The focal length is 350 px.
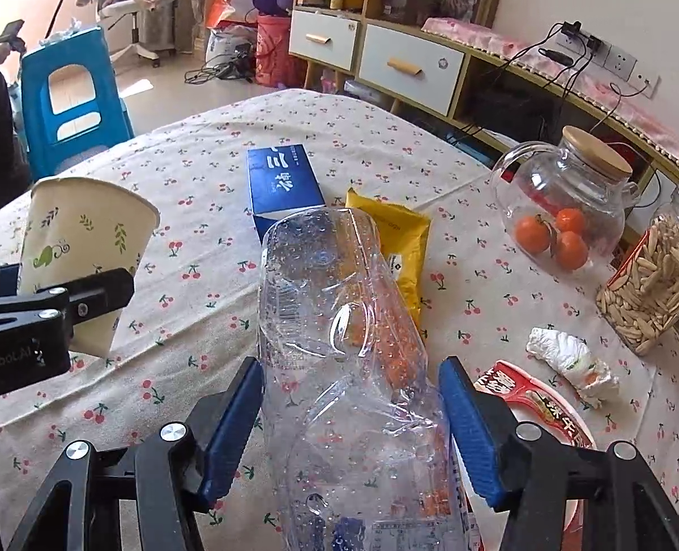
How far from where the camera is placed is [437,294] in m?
0.270

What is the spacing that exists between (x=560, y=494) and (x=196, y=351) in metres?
0.210

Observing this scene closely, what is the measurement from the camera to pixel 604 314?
27.4 cm

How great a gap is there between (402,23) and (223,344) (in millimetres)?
1128

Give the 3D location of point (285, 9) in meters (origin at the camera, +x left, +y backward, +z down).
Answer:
(0.248, -1.172, -1.145)

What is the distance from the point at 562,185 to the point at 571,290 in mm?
103

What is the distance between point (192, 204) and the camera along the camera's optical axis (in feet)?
1.009

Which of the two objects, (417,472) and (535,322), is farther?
(535,322)

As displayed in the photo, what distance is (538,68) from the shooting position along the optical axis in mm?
643

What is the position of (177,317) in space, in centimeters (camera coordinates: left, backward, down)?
(11.2, -22.3, 2.9)

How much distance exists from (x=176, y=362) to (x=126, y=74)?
7.628ft

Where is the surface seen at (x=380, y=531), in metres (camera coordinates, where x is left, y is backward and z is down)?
(-0.013, -0.098, 0.090)

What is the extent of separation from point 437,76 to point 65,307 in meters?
0.992

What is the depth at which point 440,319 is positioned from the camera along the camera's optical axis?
0.253 meters

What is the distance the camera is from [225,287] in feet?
0.807

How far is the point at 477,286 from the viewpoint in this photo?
280 mm

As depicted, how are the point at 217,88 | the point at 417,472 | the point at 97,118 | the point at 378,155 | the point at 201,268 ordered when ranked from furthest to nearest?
the point at 217,88 > the point at 97,118 > the point at 378,155 > the point at 201,268 > the point at 417,472

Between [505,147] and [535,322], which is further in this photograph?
[505,147]

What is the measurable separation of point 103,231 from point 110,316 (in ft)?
0.132

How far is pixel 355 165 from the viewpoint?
14.88 inches

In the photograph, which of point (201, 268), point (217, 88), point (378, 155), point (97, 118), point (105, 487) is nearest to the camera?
point (105, 487)

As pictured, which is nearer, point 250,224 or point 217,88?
point 250,224

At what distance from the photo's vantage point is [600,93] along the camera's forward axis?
560mm
